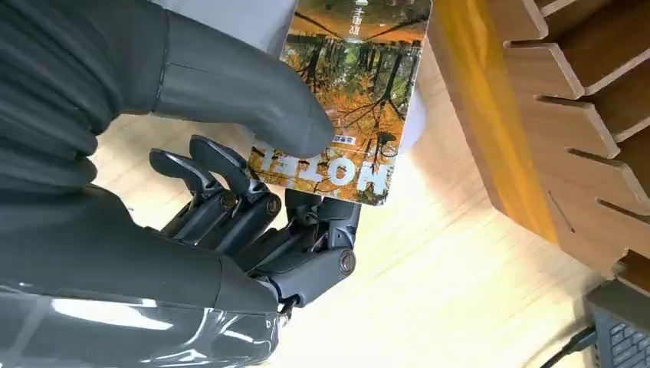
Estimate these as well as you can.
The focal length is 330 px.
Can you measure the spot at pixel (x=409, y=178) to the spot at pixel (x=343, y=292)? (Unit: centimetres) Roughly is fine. 12 centimetres
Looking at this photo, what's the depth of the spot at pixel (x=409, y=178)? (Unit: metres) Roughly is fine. 0.27 metres
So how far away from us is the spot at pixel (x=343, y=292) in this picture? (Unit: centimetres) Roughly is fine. 29 centimetres
